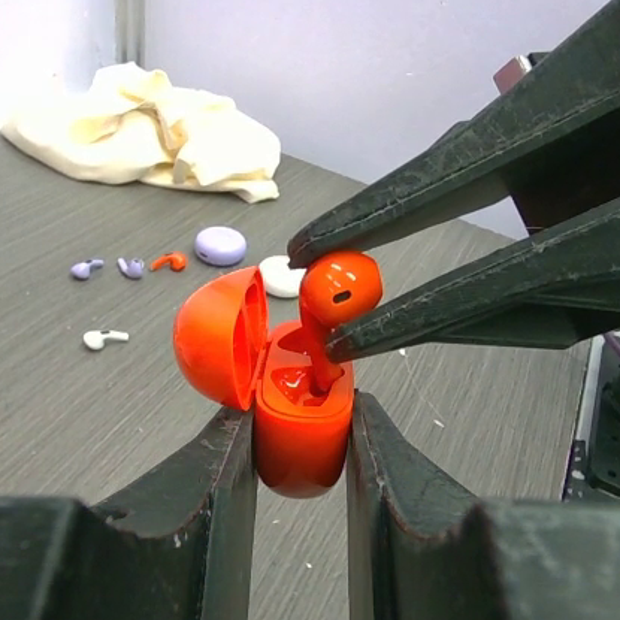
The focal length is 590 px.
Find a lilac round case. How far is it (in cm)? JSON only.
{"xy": [220, 245], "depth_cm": 54.3}
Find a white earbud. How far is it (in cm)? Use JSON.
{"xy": [93, 338], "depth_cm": 43.6}
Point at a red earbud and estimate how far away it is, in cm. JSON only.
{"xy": [342, 289], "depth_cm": 11.2}
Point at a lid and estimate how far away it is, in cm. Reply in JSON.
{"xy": [220, 333], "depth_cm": 11.4}
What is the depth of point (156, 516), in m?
0.072
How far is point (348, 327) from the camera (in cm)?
11.1
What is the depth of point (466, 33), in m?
0.660
